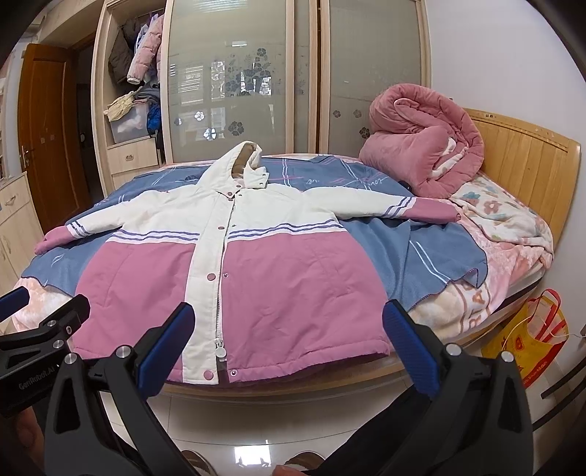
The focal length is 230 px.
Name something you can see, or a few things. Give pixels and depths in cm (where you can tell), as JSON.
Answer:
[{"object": "wooden headboard", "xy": [524, 165]}, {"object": "hooded jacket", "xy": [256, 278], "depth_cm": 35.5}]

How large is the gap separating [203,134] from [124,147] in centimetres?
63.1

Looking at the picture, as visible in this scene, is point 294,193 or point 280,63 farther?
point 280,63

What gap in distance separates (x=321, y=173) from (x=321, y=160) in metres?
0.186

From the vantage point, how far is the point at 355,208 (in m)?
0.542

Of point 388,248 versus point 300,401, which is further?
point 300,401

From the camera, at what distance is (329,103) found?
1211mm

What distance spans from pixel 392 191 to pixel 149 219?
785 millimetres

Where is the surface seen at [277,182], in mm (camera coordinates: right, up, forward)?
(-47, 211, 823)

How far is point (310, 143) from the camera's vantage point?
136.0cm

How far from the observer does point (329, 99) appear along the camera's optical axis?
1.196 metres

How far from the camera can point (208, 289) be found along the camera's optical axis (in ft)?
1.126

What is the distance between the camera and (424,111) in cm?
81.3

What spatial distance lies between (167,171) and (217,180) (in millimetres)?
539

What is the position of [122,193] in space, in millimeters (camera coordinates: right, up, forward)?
(-733, 203, 778)

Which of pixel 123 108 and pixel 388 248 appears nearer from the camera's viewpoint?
pixel 388 248

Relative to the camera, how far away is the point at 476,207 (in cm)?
63.8

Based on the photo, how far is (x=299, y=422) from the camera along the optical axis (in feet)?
1.731
